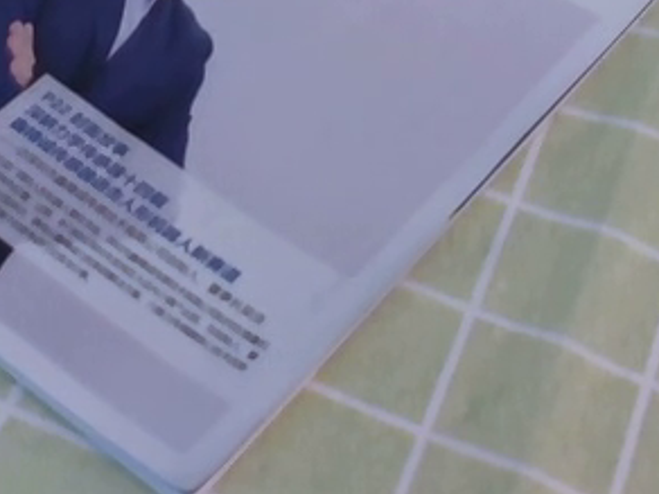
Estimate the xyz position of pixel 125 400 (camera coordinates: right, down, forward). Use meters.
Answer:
(-0.051, 0.038, 0.338)

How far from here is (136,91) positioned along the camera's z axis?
39.2 centimetres

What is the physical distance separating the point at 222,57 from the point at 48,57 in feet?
0.17

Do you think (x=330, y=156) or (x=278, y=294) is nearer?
(x=278, y=294)

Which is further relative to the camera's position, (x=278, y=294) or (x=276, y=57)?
(x=276, y=57)

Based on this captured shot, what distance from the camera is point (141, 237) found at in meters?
0.36

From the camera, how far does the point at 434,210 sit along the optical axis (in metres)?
0.39

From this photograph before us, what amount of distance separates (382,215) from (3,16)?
0.415 feet

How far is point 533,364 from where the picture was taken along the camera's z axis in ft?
1.20

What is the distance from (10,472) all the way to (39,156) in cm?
9.5

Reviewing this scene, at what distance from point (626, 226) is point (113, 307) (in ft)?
0.48

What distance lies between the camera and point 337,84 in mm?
406

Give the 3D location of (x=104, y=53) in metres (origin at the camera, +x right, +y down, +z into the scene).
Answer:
(-0.066, -0.057, 0.398)

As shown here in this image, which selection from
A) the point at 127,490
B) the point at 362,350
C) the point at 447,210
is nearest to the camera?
the point at 127,490

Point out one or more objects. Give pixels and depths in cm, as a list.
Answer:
- book [141, 57]: 39.9 cm

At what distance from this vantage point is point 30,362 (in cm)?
33.8

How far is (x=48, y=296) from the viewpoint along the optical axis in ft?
1.15

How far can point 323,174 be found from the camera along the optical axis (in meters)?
0.39
